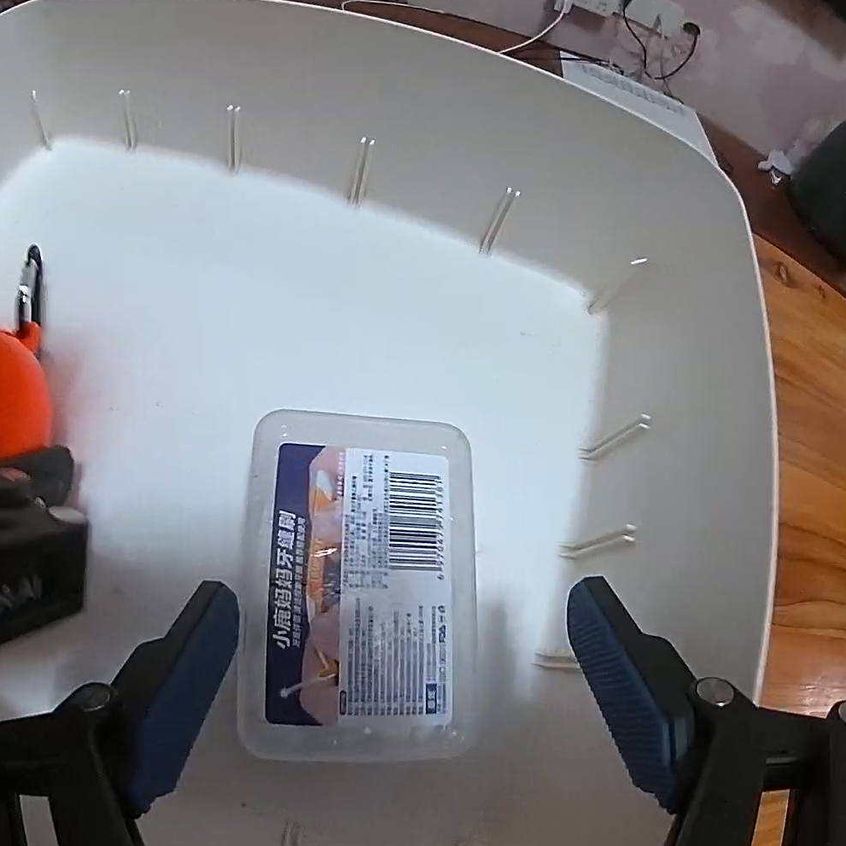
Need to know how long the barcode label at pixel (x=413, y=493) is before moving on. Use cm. approximately 2.5 centimetres
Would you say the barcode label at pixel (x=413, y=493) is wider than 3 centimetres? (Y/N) N
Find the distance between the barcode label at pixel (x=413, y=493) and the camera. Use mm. approximately 134 millimetres
